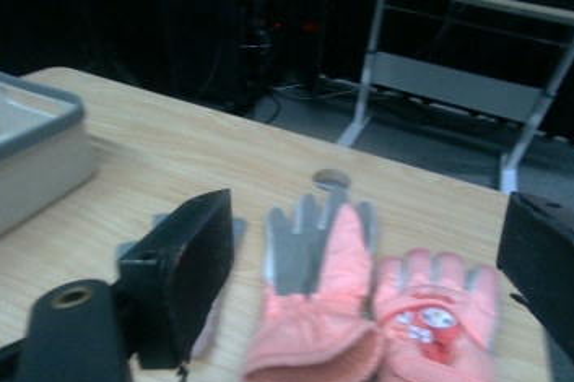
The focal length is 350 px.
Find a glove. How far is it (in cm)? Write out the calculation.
Pixel: (436, 309)
Opposite edges: (378, 319), (496, 319)
Apparent size = 496 - 378 = 118 px
True size ≈ 9.4 cm
Distance = focal length × true size / apparent size = 350 × 9.4 / 118 = 27.9 cm
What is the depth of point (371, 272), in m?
0.304
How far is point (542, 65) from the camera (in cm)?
172.2
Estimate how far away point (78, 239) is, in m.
0.342
